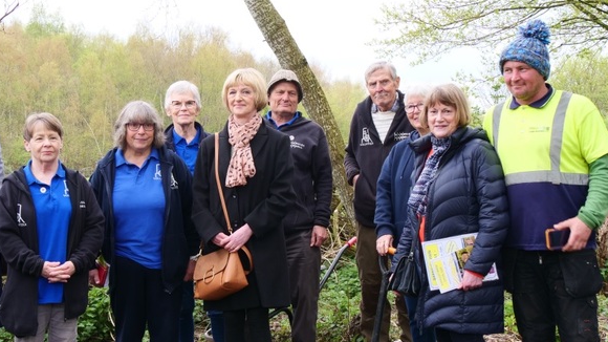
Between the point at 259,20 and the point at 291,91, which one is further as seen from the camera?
the point at 259,20

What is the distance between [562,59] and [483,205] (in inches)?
491

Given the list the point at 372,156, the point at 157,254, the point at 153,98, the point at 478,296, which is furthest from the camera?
the point at 153,98

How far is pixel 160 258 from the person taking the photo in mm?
3856

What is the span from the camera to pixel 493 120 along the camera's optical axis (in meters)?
3.57

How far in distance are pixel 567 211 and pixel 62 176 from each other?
2.80 metres

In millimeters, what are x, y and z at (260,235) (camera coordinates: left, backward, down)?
(256, -3714, 379)

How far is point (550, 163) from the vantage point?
10.7 feet

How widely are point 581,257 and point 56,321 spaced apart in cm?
289

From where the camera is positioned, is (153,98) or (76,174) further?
(153,98)

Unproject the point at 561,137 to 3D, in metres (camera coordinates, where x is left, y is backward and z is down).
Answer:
(-1.30, -3.25, -0.17)

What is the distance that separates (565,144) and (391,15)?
1083 cm

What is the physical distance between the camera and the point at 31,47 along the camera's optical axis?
1216 inches

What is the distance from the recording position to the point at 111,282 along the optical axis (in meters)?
3.85

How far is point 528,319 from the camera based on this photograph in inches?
137

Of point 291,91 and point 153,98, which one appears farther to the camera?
point 153,98

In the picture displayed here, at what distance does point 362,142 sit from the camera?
4.63 m

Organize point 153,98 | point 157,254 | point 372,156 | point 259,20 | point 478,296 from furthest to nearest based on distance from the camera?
1. point 153,98
2. point 259,20
3. point 372,156
4. point 157,254
5. point 478,296

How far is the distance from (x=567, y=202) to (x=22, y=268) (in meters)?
2.90

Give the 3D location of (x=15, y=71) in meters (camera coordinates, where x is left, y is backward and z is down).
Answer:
(13.33, -28.94, -4.58)

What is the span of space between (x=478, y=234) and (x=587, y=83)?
19.0m

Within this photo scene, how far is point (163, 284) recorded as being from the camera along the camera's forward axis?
3845 mm

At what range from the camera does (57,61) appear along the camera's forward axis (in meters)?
30.1
